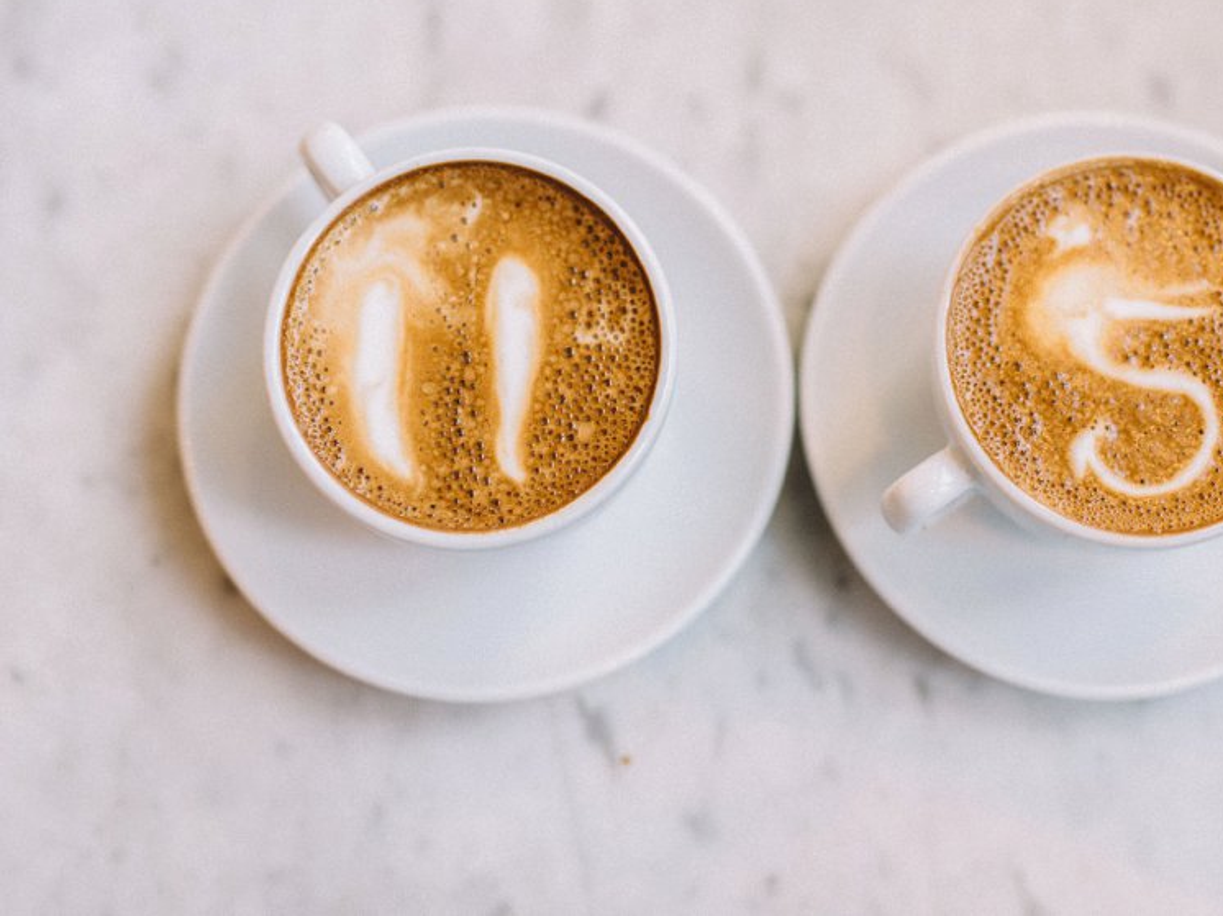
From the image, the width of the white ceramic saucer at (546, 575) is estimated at 0.147 meters.
